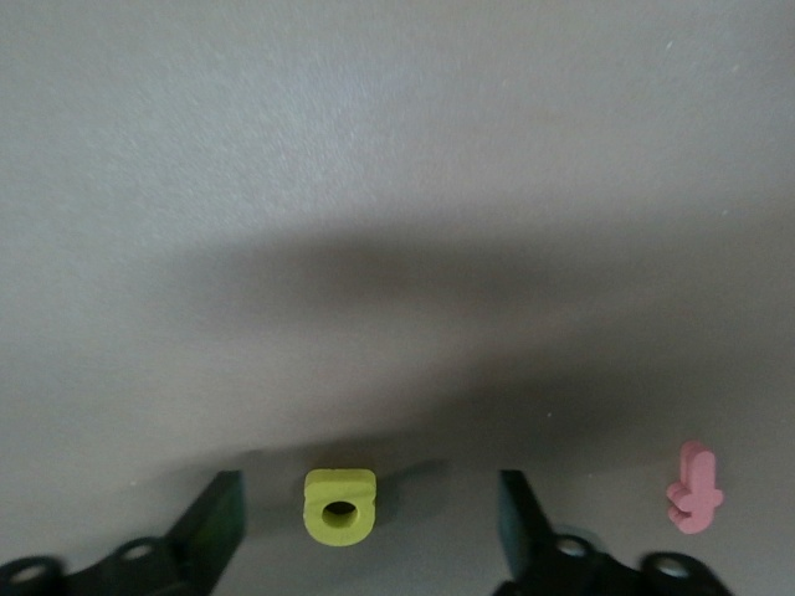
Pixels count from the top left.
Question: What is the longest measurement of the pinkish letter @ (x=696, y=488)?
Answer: 32 mm

